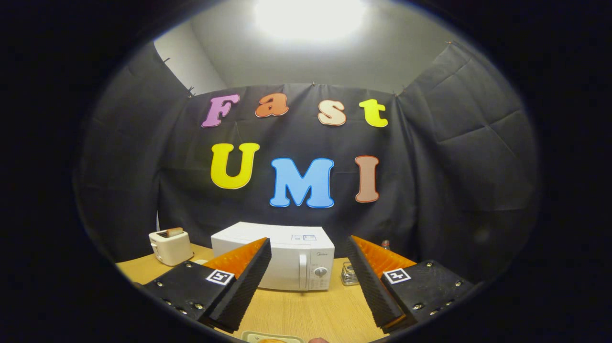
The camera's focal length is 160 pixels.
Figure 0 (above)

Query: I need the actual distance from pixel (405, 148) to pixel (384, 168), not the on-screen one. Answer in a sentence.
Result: The distance separating pixel (405, 148) and pixel (384, 168) is roughly 22.7 cm.
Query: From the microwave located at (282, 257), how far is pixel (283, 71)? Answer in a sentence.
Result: The Euclidean distance from the microwave located at (282, 257) to pixel (283, 71) measures 236.8 cm.
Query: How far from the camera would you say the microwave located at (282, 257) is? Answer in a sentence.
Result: Seen from the camera, the microwave located at (282, 257) lies at a depth of 39.2 cm.
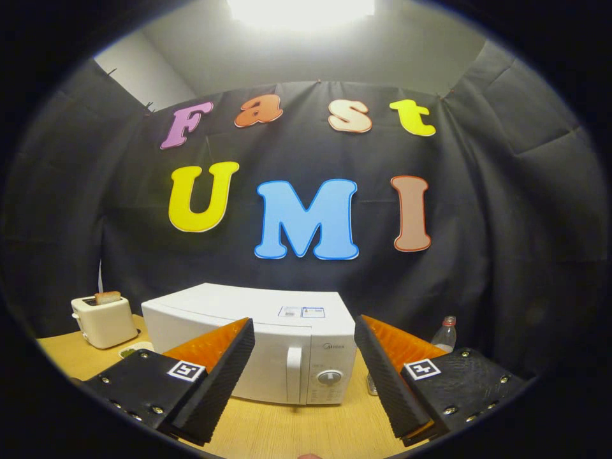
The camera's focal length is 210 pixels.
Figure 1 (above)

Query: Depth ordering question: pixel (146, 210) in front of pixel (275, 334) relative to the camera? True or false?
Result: False.
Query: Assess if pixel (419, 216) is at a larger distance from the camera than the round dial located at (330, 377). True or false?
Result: True.
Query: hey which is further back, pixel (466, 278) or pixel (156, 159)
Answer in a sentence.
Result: Between pixel (466, 278) and pixel (156, 159), the one lying at greater depth is pixel (156, 159).
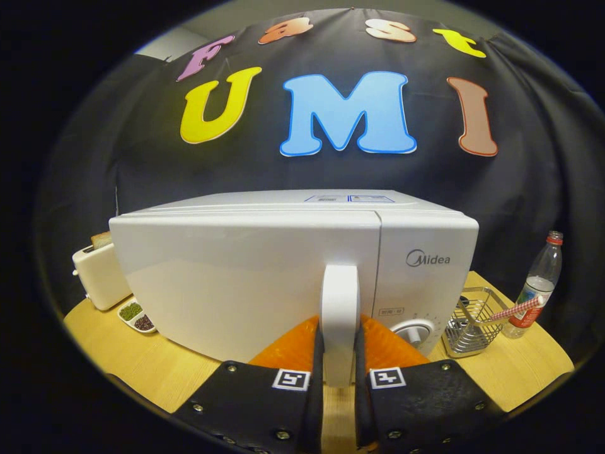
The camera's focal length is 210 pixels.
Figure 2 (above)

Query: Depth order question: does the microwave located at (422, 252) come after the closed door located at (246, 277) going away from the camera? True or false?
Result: False.
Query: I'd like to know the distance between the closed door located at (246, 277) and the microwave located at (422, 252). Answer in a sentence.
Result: Going straight from the closed door located at (246, 277) to the microwave located at (422, 252) covers 11.2 cm.
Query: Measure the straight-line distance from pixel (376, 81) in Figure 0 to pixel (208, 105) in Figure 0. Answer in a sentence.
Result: Measured point to point, pixel (376, 81) in Figure 0 and pixel (208, 105) in Figure 0 are 206.0 cm apart.
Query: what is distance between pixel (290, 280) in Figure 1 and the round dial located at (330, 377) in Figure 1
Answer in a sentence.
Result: Taking depth into account, pixel (290, 280) in Figure 1 and the round dial located at (330, 377) in Figure 1 are 42.8 cm apart.
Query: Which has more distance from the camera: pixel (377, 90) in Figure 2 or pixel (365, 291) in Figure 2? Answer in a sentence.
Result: Between pixel (365, 291) in Figure 2 and pixel (377, 90) in Figure 2, the one lying at greater depth is pixel (377, 90) in Figure 2.
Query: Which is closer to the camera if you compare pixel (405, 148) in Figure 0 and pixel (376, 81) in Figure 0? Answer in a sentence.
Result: The nearer to the camera, of pixel (405, 148) in Figure 0 and pixel (376, 81) in Figure 0, is pixel (405, 148) in Figure 0.
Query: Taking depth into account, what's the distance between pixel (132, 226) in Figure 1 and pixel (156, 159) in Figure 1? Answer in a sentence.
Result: From pixel (132, 226) in Figure 1 to pixel (156, 159) in Figure 1 it is 36.5 cm.
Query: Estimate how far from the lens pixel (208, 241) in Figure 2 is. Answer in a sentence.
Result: The estimated depth of pixel (208, 241) in Figure 2 from the camera is 12.9 cm.
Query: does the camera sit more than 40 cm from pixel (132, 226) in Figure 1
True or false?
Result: True.
